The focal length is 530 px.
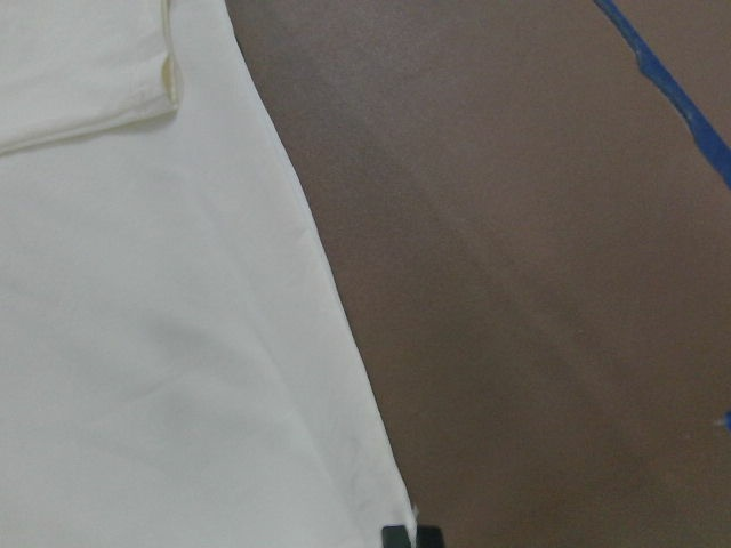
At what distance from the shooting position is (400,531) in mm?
155

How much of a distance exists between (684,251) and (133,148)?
25.7 centimetres

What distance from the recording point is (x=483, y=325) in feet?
0.724

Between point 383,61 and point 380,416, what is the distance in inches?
6.55

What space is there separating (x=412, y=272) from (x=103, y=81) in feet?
0.629

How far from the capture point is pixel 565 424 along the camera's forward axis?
0.207 metres

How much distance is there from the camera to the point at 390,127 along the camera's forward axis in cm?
24.8

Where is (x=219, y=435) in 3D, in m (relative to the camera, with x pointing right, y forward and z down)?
(-0.063, 0.226, 0.070)

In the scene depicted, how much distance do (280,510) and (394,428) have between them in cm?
5.7

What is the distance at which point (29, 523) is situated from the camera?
9.06 inches

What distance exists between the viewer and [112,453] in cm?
23.1

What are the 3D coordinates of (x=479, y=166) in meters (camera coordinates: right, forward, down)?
(0.050, 0.237, -0.048)

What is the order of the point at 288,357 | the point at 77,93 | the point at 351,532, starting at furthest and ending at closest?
the point at 77,93 > the point at 288,357 > the point at 351,532

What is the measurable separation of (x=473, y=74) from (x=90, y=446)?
0.242m

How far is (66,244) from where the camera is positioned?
0.257m

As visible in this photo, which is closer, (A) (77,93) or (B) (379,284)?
(B) (379,284)

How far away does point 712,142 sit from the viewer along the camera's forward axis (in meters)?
0.223

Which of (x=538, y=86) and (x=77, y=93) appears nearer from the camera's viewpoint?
(x=538, y=86)

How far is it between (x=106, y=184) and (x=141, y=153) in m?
0.023

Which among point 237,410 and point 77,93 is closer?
point 237,410

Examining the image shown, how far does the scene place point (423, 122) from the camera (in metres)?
0.246

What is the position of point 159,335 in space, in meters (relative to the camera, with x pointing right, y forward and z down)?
(-0.094, 0.240, 0.029)

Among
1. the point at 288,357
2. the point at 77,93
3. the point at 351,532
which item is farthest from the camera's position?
the point at 77,93
